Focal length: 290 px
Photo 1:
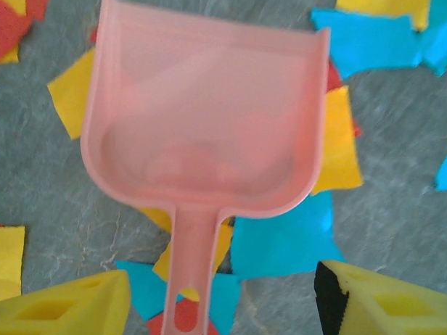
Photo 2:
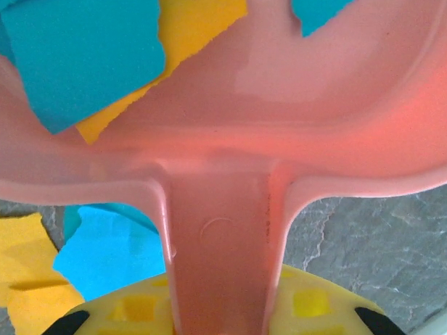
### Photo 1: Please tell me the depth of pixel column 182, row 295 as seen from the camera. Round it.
about 19 cm

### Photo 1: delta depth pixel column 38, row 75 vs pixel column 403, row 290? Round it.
about 11 cm

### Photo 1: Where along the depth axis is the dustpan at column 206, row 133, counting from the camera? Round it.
about 19 cm

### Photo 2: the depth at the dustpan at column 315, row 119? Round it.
about 9 cm

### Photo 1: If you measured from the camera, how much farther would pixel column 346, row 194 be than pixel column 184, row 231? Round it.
about 4 cm

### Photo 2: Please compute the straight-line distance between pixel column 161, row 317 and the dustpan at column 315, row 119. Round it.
about 7 cm

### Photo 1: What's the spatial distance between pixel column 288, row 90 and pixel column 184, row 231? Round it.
about 12 cm

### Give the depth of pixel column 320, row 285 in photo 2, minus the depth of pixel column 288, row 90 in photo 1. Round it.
-12 cm

